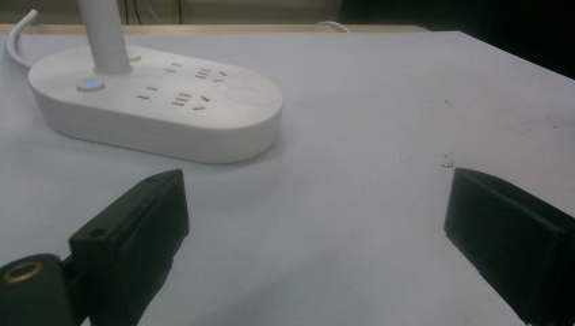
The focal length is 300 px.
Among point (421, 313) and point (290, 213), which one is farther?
point (290, 213)

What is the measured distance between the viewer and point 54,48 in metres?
0.29

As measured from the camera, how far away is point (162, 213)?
0.07 metres

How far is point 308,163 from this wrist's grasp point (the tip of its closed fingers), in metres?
0.11

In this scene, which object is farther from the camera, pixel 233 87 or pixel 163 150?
pixel 233 87

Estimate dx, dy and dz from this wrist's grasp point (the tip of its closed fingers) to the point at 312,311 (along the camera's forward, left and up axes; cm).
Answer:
(2.4, -0.2, -6.2)

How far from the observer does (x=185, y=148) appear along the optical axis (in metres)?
0.19

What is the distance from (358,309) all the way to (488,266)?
8.1cm

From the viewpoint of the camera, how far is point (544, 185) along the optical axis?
0.25 m

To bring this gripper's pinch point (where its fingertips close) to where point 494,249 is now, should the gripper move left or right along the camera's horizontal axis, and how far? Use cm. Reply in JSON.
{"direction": "right", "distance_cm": 4.3}

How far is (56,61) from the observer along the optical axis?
0.21 m

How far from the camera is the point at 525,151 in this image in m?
0.28

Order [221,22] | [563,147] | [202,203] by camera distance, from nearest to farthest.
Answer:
[202,203], [563,147], [221,22]

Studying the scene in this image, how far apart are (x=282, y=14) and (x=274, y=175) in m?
1.57

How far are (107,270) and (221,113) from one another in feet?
0.49

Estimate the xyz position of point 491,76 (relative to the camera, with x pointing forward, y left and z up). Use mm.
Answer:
(435, -303, 129)

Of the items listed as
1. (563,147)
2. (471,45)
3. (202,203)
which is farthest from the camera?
(471,45)

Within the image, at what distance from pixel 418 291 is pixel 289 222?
0.08m

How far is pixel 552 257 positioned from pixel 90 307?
95mm

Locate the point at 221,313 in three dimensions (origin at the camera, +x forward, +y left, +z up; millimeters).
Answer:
(131, 29, -67)

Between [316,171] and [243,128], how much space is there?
0.06 meters

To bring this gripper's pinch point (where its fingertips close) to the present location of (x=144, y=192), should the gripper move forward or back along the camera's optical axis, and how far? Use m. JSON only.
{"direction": "back", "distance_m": 0.038}

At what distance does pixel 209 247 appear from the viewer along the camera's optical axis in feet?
0.51

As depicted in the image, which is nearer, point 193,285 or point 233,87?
point 193,285

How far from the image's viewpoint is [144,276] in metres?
0.07

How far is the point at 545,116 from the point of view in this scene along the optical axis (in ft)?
1.16

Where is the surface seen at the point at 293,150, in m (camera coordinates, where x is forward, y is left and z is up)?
(0.228, -0.005, 0.010)
